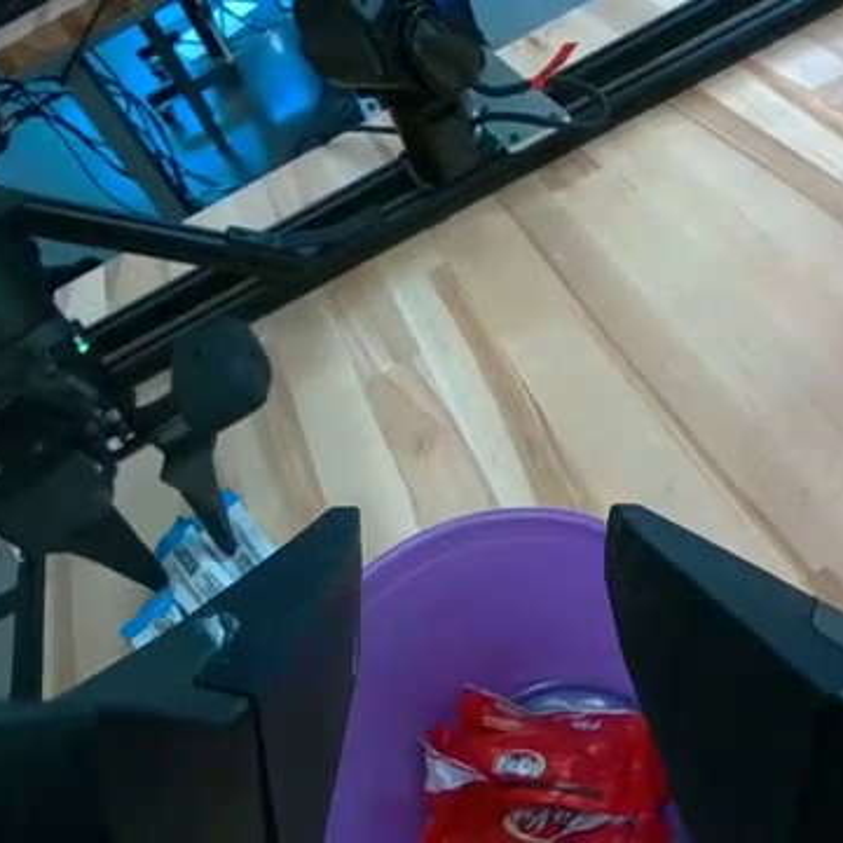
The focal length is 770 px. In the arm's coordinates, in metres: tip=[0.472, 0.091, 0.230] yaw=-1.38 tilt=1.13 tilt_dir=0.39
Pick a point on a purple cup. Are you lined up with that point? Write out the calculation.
Purple cup: at (485, 595)
Spot straight below the gripper: below the image
Gap right in the image ≈ -0.050 m
Gap up in the image ≈ 0.073 m
Image right, in the arm's axes = (cos(yaw), sin(yaw)) = (cos(-1.38), sin(-1.38)) = (0.190, -0.982)
Image up, in the arm's axes = (-sin(yaw), cos(yaw)) = (0.982, 0.190)
Move = gap right · image right + gap up · image up = -0.050 · (0.190, -0.982) + 0.073 · (0.982, 0.190) = (0.062, 0.063) m
Target = tip + move = (0.472, 0.091) + (0.062, 0.063) = (0.534, 0.154) m
Length of the move = √(0.062² + 0.063²) = 0.088 m
Lined up (within 0.02 m)? 0.088 ≥ 0.02, so no
